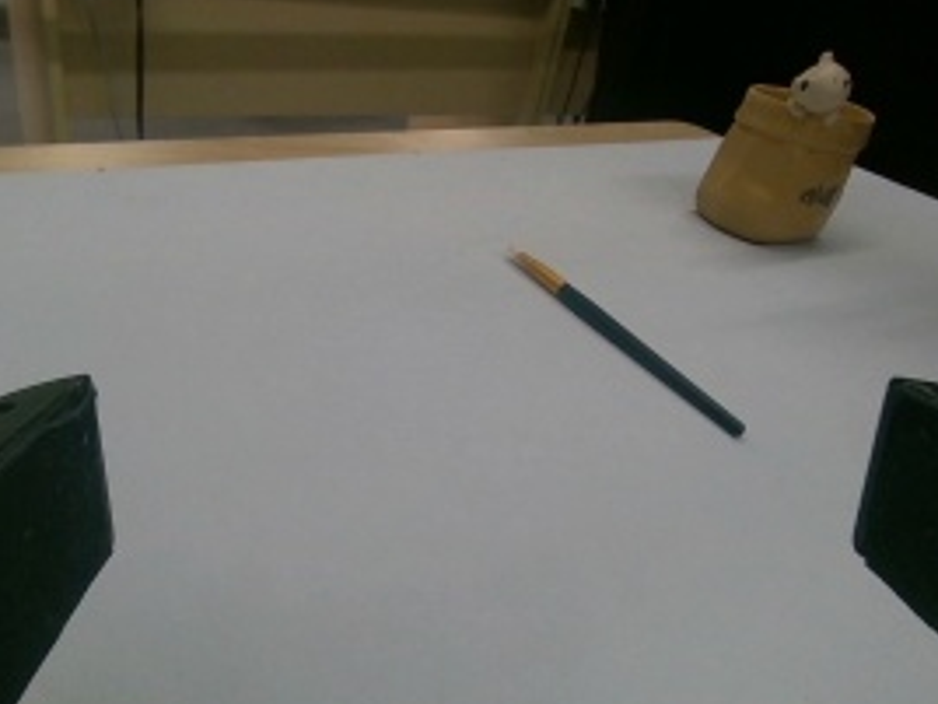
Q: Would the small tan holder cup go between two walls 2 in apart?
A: No
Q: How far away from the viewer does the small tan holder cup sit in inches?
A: 16.8 in
